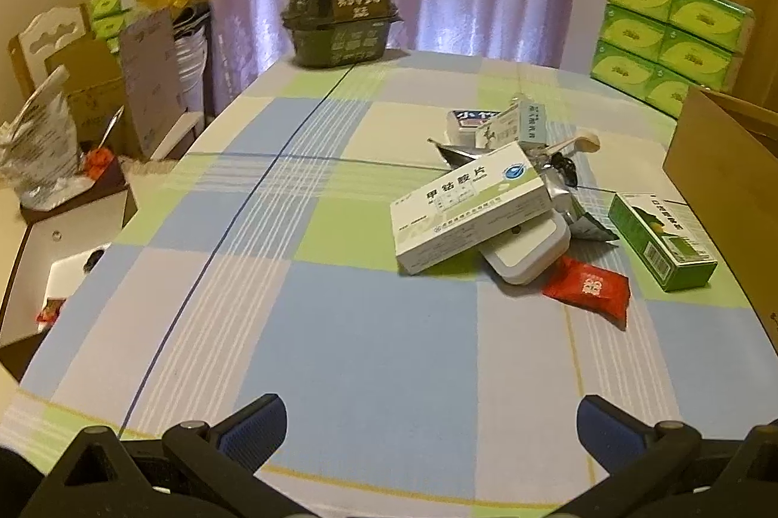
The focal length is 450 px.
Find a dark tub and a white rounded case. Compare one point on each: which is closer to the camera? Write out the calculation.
Dark tub: pixel (341, 20), depth ≈ 60.9 cm
White rounded case: pixel (526, 247), depth ≈ 32.9 cm
Compare the depths: 32.9 < 60.9
Answer: white rounded case
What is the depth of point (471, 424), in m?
0.263
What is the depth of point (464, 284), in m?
0.347
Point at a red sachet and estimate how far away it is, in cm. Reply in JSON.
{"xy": [588, 289], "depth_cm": 33.0}
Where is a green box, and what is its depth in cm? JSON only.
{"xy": [660, 240], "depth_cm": 36.5}
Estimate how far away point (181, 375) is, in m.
0.263
